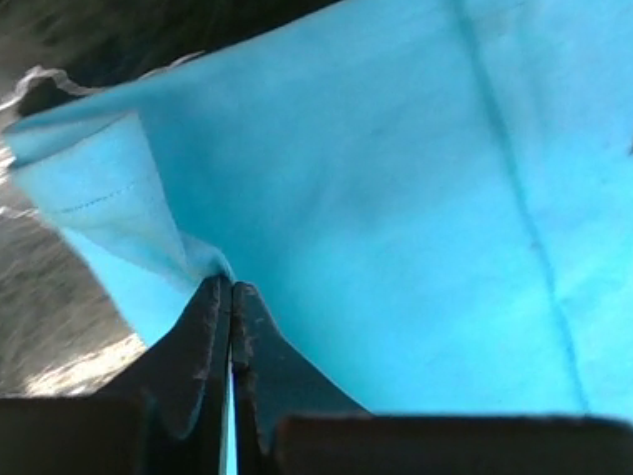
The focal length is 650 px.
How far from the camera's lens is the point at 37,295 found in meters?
0.182

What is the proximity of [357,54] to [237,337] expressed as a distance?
0.092 metres

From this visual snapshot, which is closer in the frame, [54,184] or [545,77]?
[54,184]

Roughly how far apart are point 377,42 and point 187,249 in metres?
0.073

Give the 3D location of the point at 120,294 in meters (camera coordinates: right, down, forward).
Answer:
(-0.056, 0.016, 0.183)

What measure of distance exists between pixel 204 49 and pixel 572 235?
0.125 metres

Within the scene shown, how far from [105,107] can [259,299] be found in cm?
6.9

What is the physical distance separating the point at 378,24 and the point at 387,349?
4.03 inches

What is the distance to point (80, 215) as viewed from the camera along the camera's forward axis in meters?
0.157

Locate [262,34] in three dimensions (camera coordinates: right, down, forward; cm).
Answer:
(-1.4, -5.2, 16.4)

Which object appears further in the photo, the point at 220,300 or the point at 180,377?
the point at 220,300

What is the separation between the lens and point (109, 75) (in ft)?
0.527

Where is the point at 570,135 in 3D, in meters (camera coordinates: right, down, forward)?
(0.072, -0.029, 0.193)

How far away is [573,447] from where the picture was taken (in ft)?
0.117

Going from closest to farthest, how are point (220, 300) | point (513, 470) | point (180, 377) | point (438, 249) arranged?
point (513, 470)
point (180, 377)
point (220, 300)
point (438, 249)

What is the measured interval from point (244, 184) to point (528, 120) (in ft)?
0.268

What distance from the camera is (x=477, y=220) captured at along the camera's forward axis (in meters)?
0.201

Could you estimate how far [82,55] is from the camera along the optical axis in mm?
157

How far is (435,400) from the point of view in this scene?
0.750 ft

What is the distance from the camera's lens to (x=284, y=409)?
81 millimetres

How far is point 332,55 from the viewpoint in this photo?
6.70 inches

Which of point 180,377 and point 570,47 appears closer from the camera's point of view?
point 180,377

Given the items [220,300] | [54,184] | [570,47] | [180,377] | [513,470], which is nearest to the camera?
[513,470]
